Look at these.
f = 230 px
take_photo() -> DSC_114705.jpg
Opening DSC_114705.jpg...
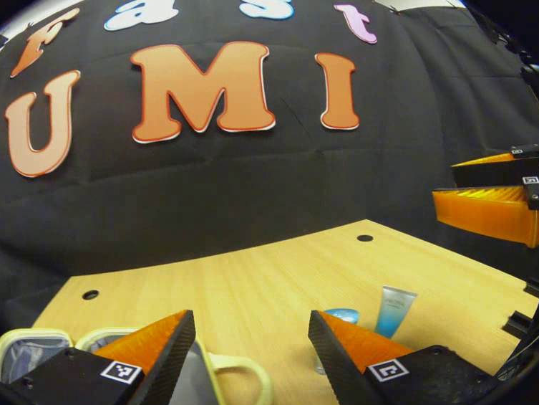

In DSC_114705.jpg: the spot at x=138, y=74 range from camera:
0.447 m
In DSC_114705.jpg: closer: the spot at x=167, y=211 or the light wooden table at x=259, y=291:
the light wooden table at x=259, y=291
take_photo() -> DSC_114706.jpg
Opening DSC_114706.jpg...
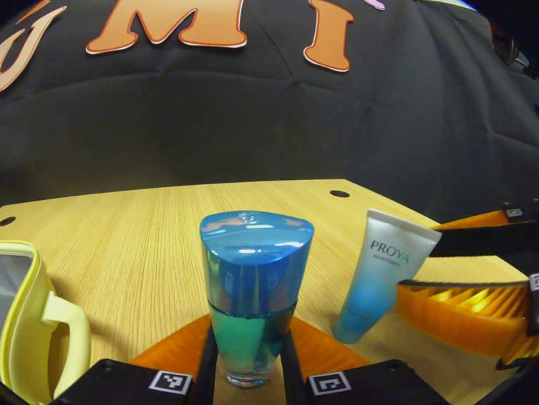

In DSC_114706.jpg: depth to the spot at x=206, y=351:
0.087 m
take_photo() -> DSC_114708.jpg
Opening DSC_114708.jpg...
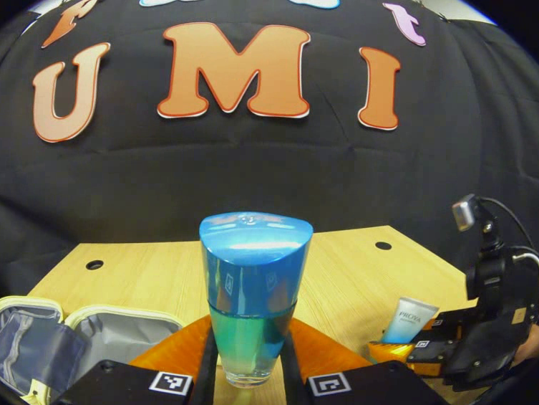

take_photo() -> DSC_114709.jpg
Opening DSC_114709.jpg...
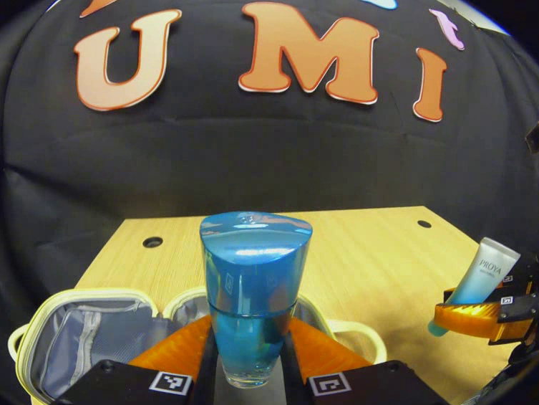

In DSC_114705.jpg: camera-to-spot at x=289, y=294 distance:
0.487 m
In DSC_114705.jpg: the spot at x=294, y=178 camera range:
0.720 m
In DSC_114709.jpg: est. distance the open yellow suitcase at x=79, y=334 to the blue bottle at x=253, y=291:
0.366 m
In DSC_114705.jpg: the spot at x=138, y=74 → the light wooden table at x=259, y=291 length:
0.713 m
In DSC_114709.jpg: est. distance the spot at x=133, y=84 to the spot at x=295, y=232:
0.568 m
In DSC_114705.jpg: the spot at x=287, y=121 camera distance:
0.650 m
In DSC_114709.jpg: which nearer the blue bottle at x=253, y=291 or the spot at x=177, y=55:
the blue bottle at x=253, y=291
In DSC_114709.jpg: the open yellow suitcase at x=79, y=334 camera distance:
0.201 m
